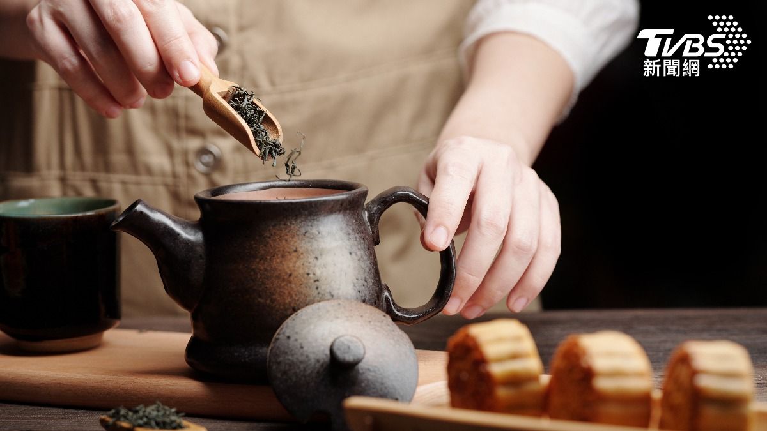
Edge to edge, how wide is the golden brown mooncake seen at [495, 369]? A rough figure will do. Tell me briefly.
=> About 5 centimeters across.
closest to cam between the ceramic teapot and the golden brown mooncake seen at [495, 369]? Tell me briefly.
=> That's the golden brown mooncake.
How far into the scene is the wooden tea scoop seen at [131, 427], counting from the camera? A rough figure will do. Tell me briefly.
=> It's roughly 59 centimeters from the lens.
